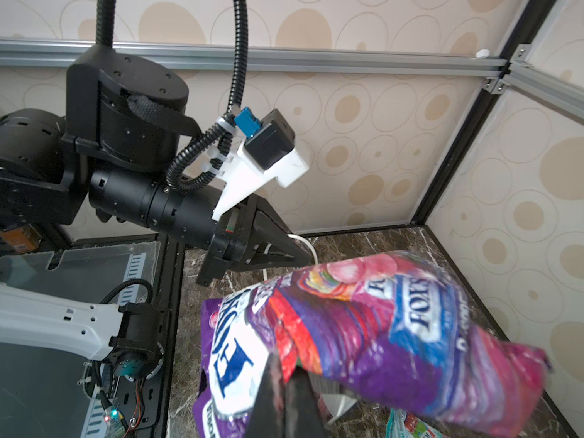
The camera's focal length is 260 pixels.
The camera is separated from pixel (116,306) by 391mm.
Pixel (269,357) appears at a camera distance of 85mm.
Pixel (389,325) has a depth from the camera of 84mm.
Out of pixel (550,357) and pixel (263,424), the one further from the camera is pixel (550,357).
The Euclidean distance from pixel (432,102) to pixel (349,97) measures 205mm.
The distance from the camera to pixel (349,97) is 556mm.
